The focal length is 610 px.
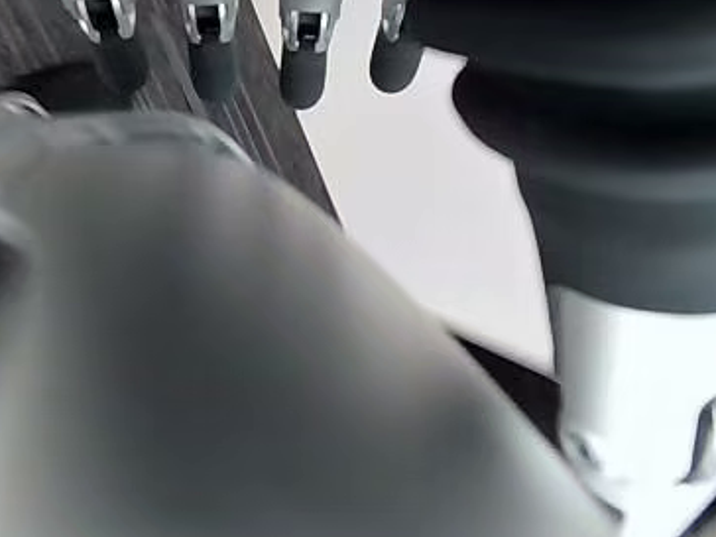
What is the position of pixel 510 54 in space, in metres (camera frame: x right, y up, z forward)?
(0.014, 0.020, 0.059)

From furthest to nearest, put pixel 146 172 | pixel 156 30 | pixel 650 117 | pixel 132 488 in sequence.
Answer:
1. pixel 156 30
2. pixel 146 172
3. pixel 132 488
4. pixel 650 117

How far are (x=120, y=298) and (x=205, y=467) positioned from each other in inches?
1.58

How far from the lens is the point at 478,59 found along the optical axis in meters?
0.064

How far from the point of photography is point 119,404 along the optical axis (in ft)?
0.287

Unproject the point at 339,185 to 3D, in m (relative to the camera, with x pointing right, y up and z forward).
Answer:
(-0.025, 0.100, 0.733)

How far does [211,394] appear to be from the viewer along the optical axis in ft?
0.296

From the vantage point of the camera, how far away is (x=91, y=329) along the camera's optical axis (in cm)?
10.0

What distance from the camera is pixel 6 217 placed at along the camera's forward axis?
134mm

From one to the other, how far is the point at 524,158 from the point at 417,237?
1.837 ft

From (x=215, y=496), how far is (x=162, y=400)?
0.018m

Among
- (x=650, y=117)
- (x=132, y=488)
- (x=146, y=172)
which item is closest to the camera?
(x=650, y=117)

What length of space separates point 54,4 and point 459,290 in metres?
0.469

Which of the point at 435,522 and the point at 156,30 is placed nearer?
the point at 435,522

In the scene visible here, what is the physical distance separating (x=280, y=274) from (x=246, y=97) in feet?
1.909

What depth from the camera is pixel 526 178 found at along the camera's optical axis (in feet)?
0.220

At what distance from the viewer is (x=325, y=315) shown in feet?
0.354

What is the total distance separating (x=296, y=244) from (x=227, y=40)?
0.074 meters

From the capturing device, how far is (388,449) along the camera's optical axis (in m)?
0.088

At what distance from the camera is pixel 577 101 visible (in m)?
0.059

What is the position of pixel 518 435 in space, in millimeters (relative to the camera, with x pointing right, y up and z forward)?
(24, -25, 96)

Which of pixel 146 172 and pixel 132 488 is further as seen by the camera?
pixel 146 172

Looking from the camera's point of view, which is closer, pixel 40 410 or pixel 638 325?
pixel 638 325
